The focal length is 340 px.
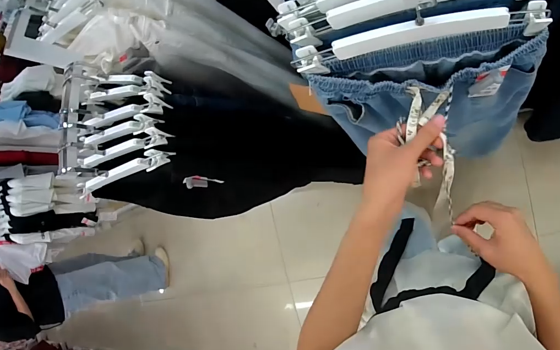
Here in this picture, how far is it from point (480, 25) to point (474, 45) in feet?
0.18

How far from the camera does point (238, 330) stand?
6.037 feet

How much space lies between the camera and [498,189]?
1.28m

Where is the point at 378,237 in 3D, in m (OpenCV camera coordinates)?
(0.115, 0.073, 0.379)

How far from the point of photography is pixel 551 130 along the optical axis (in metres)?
0.89

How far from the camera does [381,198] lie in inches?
14.63

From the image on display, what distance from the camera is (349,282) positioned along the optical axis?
1.233ft

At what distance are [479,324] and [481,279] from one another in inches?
4.50

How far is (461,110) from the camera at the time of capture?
1.705 feet

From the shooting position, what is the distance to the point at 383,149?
38.2cm

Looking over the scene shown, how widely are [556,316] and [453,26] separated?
370mm

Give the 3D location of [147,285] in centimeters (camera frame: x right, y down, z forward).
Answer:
(-97.5, 70.1, 214.0)

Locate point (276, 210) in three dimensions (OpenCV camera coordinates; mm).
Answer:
(-16, 175, 1703)

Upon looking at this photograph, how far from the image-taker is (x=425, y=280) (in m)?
0.45

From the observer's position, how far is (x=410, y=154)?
0.37 metres

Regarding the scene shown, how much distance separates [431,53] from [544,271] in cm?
31.0

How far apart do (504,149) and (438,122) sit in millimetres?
1169
